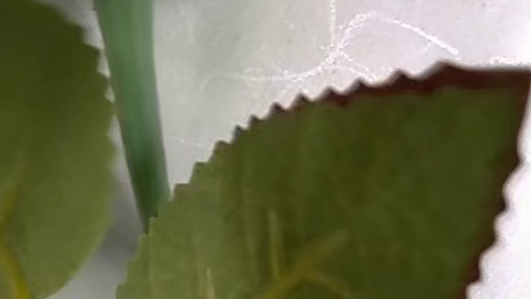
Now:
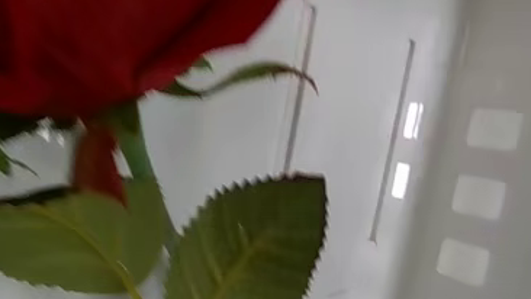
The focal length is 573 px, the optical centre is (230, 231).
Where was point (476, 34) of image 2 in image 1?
out of view
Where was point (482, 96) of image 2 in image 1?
out of view
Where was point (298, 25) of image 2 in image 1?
out of view
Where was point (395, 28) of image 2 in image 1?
out of view
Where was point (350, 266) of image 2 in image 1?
out of view
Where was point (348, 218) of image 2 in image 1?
out of view
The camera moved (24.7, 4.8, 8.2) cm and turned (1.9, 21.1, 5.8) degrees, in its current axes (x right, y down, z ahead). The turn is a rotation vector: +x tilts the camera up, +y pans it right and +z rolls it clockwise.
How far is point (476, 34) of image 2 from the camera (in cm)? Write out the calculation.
In image 1: out of view, so can't triangulate
Estimated depth ≈ 21.0 cm
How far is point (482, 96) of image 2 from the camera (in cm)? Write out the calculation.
In image 1: out of view, so can't triangulate
Estimated depth ≈ 20.8 cm
